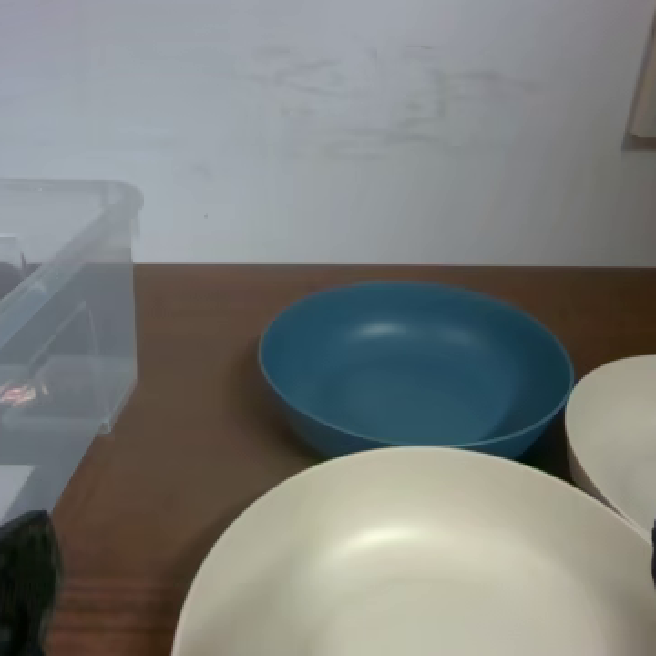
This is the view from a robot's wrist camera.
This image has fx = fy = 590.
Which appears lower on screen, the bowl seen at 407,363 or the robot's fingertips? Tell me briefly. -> The robot's fingertips are lower in the picture.
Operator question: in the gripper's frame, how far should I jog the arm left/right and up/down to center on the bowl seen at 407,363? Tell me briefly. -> Go 4.7 cm right and 14.2 cm down.
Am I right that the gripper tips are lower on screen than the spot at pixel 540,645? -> No.
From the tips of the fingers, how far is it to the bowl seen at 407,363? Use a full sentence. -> The distance separating the bowl seen at 407,363 from the fingertips is 35.9 cm.
